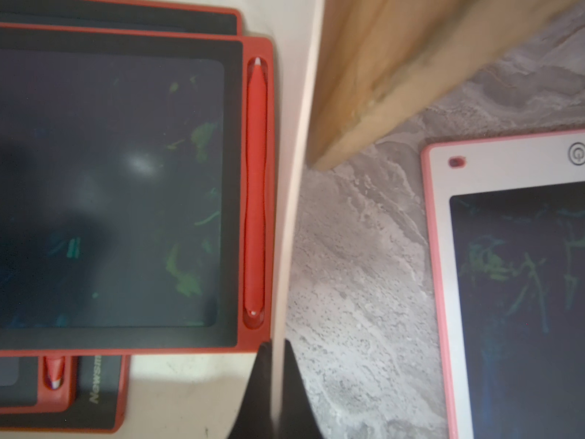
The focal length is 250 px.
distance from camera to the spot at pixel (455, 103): 15.5cm
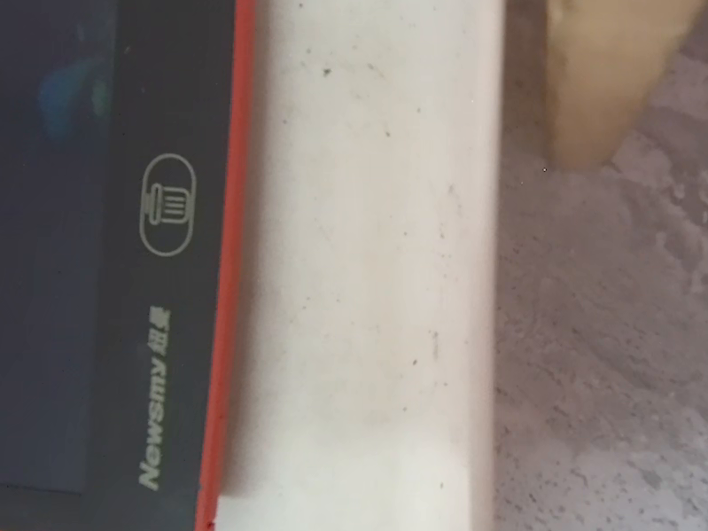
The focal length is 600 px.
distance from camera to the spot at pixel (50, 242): 14.2cm
